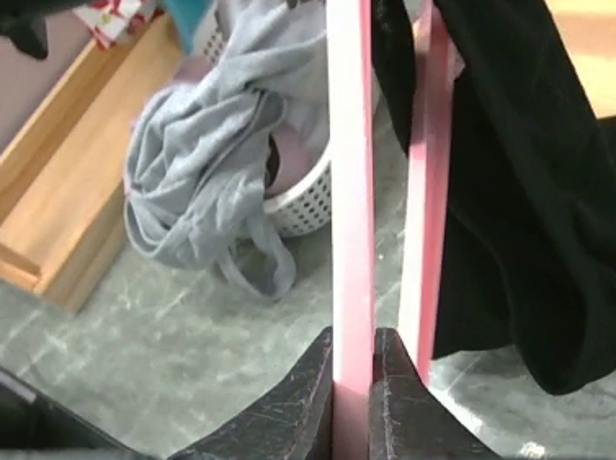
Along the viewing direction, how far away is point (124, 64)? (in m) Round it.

Roughly 0.97 metres.

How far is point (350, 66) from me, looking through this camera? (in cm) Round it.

Roughly 14 centimetres from the viewpoint.

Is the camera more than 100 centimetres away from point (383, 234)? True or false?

false

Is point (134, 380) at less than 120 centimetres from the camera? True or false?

true

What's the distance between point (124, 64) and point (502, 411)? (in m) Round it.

Just about 0.75 metres.

